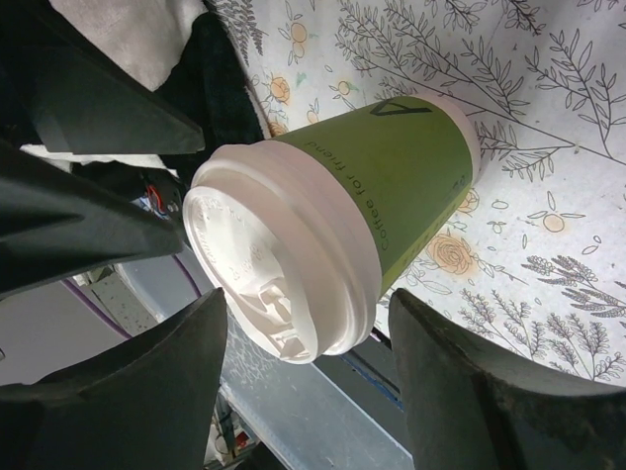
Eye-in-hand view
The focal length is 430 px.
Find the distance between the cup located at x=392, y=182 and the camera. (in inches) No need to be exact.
6 in
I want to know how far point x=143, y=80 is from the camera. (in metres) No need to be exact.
0.28 m
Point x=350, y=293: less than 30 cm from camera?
yes
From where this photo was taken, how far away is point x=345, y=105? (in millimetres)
253 mm
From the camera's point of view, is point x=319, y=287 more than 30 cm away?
no
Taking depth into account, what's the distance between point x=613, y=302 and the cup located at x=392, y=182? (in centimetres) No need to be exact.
13 cm
